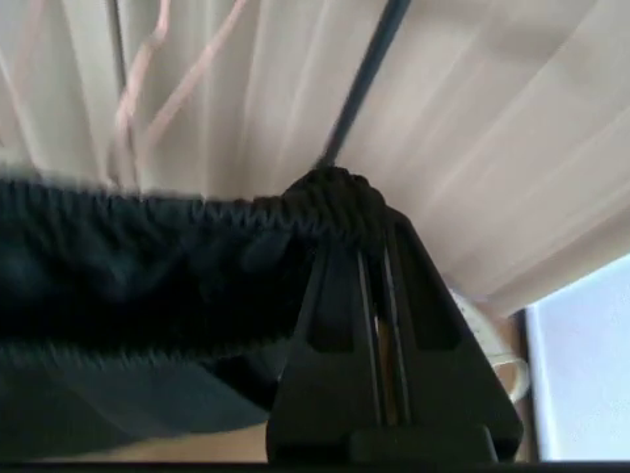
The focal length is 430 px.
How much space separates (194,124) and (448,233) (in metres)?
0.694

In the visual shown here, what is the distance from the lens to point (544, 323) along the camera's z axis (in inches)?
54.29

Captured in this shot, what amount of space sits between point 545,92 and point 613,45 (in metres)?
0.118

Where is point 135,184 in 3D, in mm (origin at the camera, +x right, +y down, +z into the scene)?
(-457, -133, 1127)

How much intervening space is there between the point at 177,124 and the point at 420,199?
1.922 feet

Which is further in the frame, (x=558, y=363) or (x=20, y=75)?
(x=558, y=363)

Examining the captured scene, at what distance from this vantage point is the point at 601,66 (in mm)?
671

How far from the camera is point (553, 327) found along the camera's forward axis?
133.7cm

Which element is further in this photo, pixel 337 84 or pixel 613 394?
pixel 613 394

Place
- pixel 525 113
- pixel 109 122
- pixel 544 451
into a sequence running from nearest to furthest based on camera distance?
pixel 525 113 < pixel 109 122 < pixel 544 451

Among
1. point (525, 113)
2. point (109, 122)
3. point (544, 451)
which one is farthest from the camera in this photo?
point (544, 451)

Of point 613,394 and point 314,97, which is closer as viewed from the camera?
point 314,97

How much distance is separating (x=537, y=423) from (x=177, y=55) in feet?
4.646

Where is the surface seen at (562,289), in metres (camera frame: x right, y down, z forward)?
(0.798, 0.171, 1.328)

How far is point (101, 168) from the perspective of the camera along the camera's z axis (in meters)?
1.201

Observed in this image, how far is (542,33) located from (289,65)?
0.421m

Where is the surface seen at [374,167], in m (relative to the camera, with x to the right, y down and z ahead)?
(0.135, -0.151, 0.938)

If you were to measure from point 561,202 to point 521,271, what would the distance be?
381 mm

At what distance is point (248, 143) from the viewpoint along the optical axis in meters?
1.013

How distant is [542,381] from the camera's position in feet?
4.347

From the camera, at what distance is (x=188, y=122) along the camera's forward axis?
92.2 centimetres

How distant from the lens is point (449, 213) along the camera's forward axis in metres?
1.065

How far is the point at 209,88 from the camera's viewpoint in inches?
31.71
